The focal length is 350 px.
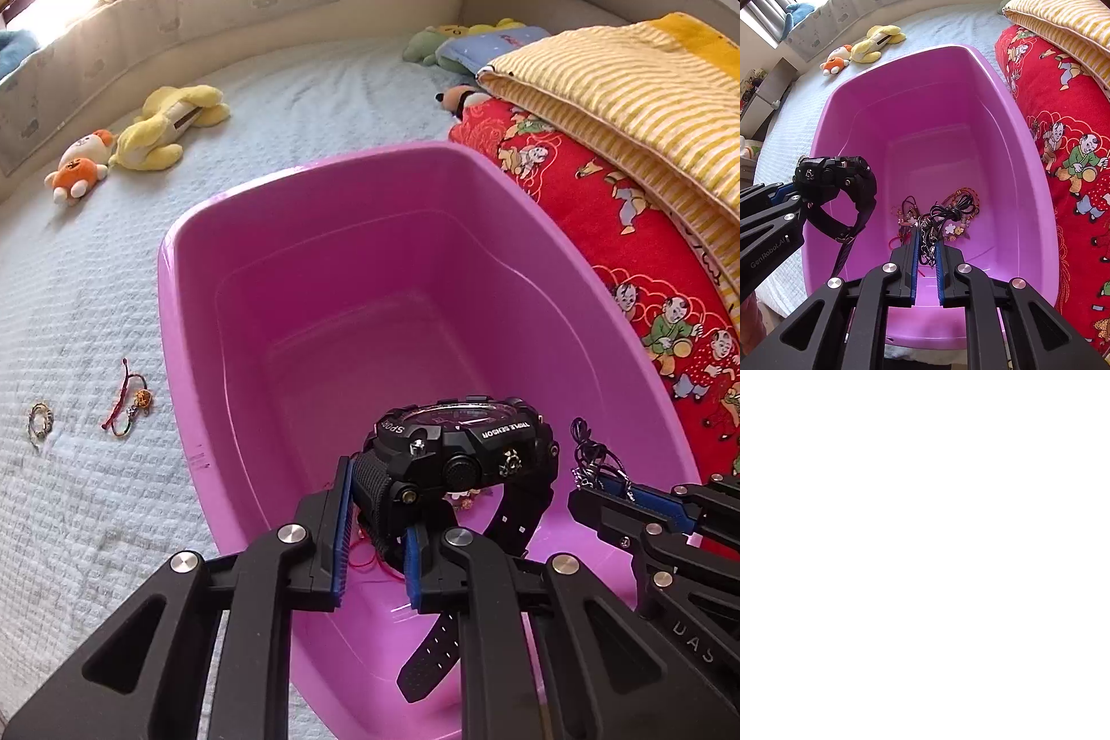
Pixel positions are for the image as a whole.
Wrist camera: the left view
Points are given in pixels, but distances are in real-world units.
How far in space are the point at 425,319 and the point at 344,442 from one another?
0.162 metres

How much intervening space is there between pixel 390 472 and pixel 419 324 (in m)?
0.308

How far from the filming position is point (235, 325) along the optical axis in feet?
0.906

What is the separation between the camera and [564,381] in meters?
0.242

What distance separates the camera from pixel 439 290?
1.207 ft

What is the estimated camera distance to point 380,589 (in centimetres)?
27.8

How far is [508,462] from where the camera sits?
8.5 cm

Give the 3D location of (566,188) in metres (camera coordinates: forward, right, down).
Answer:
(0.247, 0.176, -0.166)

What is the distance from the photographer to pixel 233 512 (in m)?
0.135

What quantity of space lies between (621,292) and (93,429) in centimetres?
55.8

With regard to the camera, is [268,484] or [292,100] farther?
[292,100]

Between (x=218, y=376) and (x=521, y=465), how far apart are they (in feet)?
0.586

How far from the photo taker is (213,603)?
0.060 meters

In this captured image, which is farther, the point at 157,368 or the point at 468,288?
the point at 157,368

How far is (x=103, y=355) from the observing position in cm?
35.7

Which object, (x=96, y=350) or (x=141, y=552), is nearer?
(x=141, y=552)

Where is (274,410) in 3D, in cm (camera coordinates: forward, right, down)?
(32.4, -9.2, 3.8)
